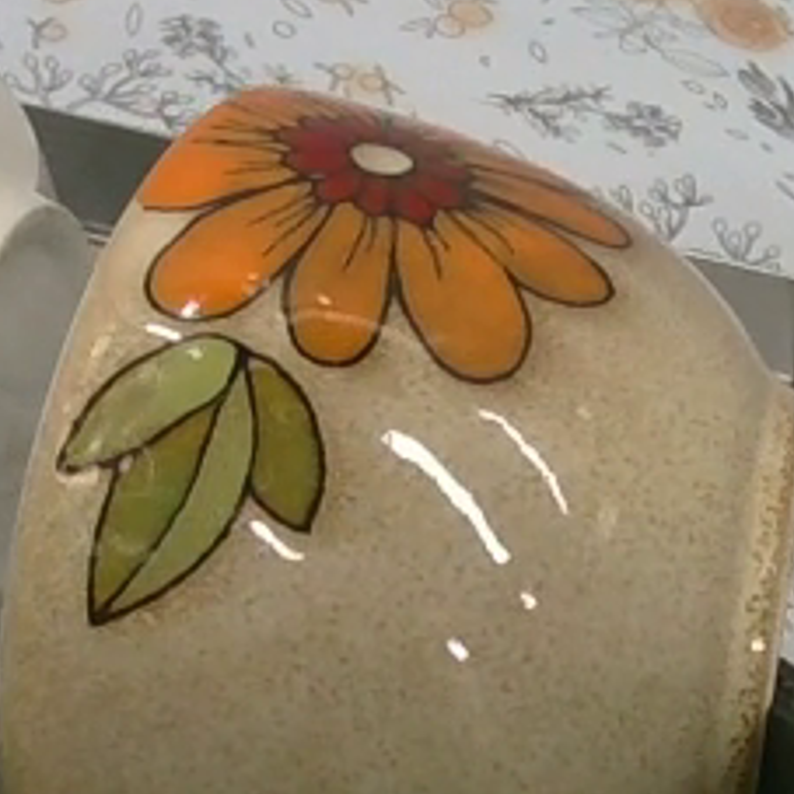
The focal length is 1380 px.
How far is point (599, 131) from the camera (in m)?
0.387
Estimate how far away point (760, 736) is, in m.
0.127
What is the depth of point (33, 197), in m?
0.168
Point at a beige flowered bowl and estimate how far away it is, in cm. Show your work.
Location: (390, 638)
Opposite edges: (15, 546), (775, 665)
Apparent size = √((775 - 15)² + (665 - 546)²) = 769 px
Actual size ≈ 6.8 cm
Distance from the camera = focal length · actual size / apparent size = 1380 · 6.8 / 769 = 12.2 cm
